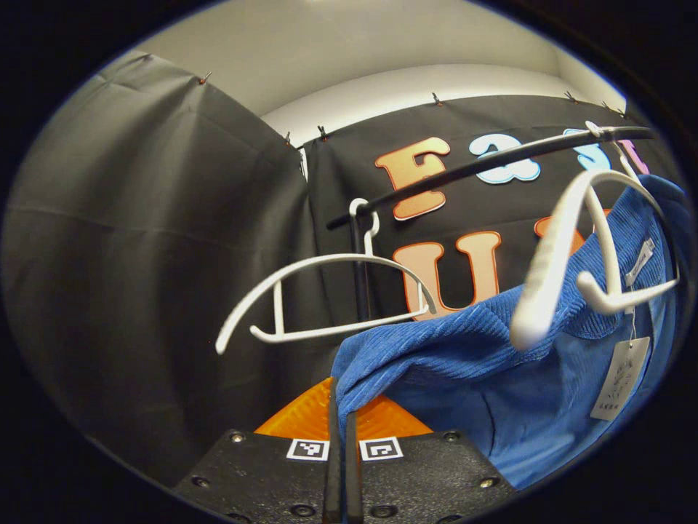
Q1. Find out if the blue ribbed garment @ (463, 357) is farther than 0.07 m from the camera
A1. yes

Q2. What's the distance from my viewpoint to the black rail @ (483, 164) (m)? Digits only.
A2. 0.190

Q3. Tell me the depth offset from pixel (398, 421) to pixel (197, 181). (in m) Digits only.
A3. 0.344

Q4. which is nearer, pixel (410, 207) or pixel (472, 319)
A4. pixel (472, 319)

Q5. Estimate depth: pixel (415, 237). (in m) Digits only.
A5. 0.681

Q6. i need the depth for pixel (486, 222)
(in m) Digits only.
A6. 0.578

